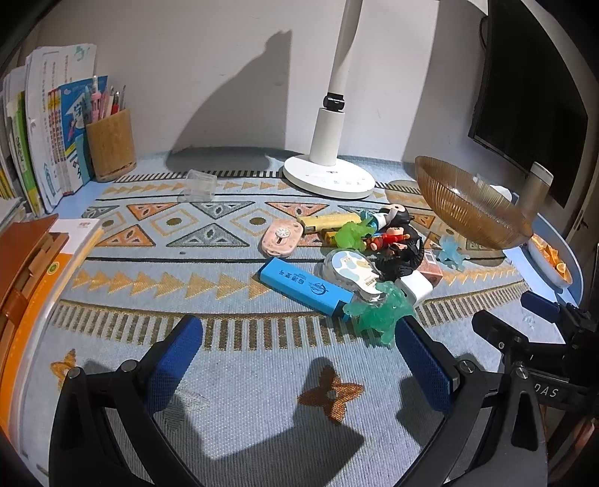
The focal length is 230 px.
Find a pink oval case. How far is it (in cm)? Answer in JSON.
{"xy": [281, 237], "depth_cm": 22.8}
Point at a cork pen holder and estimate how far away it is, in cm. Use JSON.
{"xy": [111, 159], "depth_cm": 29.0}
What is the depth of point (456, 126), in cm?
41.3
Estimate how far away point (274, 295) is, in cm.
18.5
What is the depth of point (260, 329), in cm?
15.9
